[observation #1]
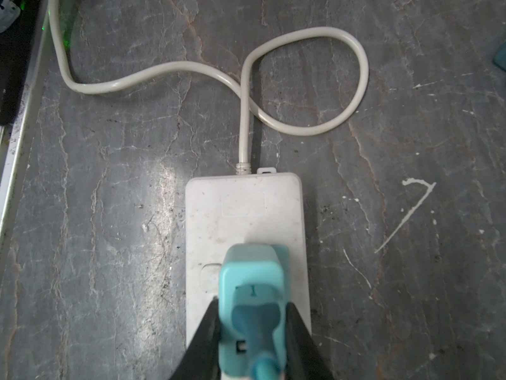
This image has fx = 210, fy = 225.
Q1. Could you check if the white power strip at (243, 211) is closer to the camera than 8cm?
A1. Nope.

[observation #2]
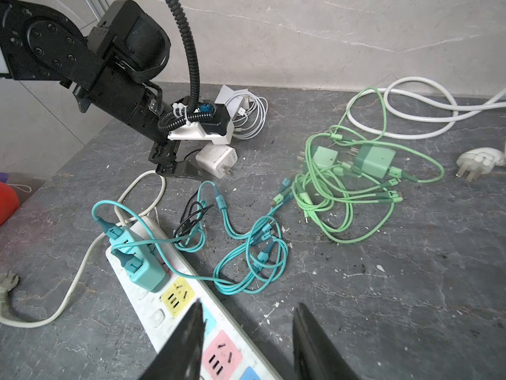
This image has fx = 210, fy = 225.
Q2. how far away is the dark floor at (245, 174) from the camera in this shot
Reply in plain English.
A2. The dark floor at (245, 174) sits about 38.6cm away.

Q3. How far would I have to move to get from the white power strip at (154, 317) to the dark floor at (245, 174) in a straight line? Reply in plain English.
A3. Close to 24.0cm.

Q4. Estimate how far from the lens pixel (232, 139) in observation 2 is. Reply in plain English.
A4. 45.0cm from the camera.

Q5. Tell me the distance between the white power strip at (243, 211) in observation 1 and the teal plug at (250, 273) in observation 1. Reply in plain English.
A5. The distance is about 5.9cm.

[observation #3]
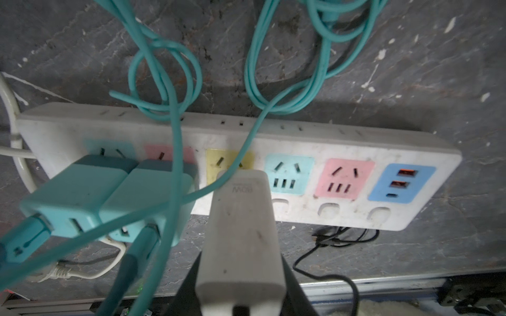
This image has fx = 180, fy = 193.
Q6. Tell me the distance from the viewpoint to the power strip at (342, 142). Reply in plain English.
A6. Around 11.6cm.

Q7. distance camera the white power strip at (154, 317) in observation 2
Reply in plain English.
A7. About 24.9cm.

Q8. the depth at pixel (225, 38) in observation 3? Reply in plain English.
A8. I'd estimate 11.3cm.

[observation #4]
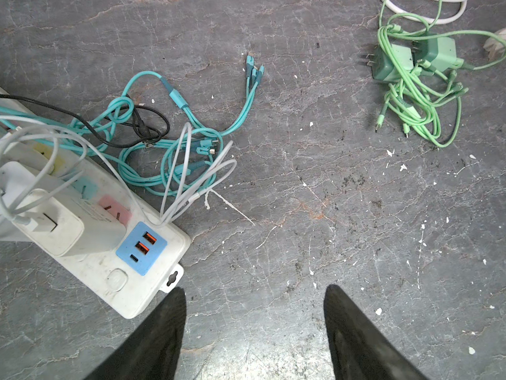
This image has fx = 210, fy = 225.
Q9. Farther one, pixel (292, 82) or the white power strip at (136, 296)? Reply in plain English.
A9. Looks like pixel (292, 82).

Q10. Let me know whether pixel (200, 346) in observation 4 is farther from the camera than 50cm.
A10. Nope.

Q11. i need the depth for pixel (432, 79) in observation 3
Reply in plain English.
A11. Estimated at 12.1cm.

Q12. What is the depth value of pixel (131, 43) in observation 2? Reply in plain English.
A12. Estimated at 24.1cm.

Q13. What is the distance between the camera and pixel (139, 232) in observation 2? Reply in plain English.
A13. About 32.6cm from the camera.

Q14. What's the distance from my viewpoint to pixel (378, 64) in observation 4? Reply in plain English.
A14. Close to 29.2cm.

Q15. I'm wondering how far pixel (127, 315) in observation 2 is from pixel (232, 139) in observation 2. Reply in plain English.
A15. Just about 33.4cm.

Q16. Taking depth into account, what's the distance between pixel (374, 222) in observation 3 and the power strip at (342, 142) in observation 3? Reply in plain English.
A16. My estimate is 8.5cm.

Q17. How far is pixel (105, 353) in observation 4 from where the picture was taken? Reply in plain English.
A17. Its depth is about 20.8cm.

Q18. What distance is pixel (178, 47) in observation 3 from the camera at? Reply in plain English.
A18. It's 10.5cm away.

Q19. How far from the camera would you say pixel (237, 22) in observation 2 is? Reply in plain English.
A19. The camera is 48.3cm from pixel (237, 22) in observation 2.

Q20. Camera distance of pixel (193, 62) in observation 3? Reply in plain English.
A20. Around 11.2cm.

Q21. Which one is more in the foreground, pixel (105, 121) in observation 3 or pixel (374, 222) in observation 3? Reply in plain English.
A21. Should be pixel (105, 121) in observation 3.

